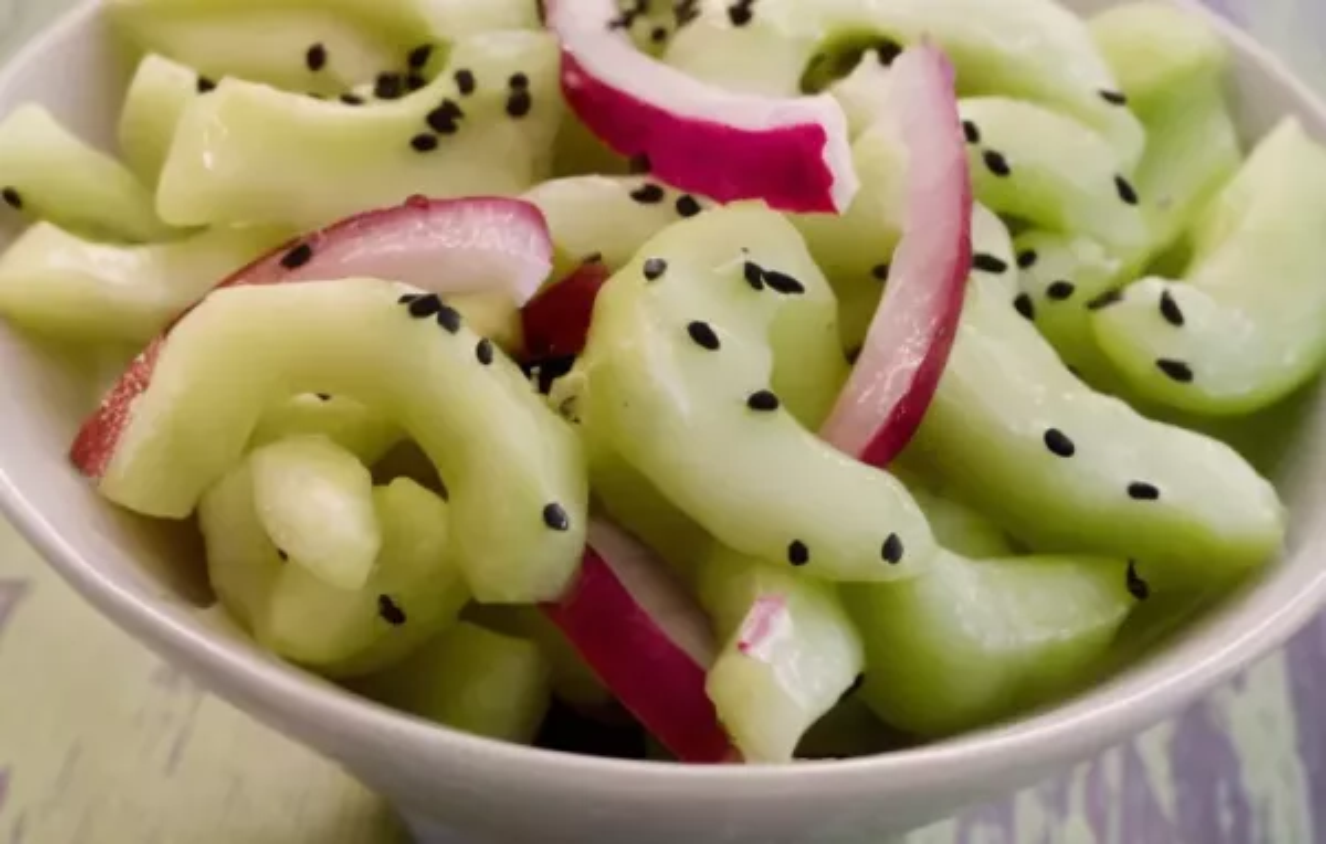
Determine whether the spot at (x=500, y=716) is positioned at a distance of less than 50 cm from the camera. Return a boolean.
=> true
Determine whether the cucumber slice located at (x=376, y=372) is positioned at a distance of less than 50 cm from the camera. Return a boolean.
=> true
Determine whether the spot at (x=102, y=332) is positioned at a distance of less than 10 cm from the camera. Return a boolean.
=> false
